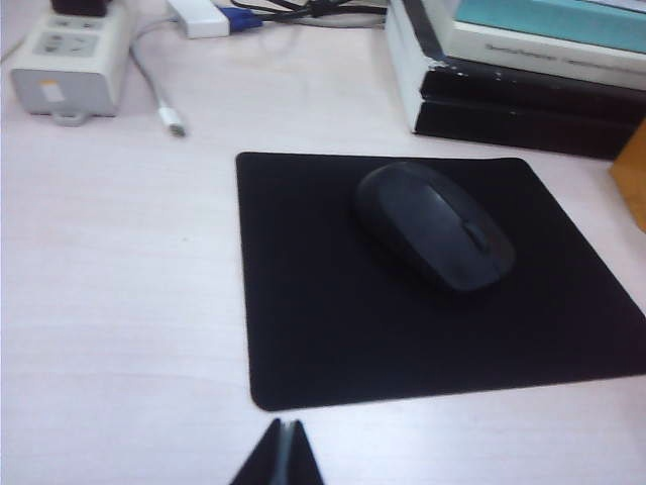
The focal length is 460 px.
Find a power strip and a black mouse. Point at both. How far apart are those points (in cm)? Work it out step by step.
Power strip: at (68, 70), depth: about 27.9 cm
Black mouse: at (411, 206), depth: about 24.4 cm
Gap in the image plane: about 21.9 cm
Depth gap = 27.9 - 24.4 = 3.5 cm
Distance = sqrt(gap in the image plane^2 + depth gap^2) = sqrt(21.9^2 + 3.5^2) = 22.2 cm
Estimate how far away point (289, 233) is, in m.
0.26
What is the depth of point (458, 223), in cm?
23.8
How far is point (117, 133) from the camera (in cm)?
30.0
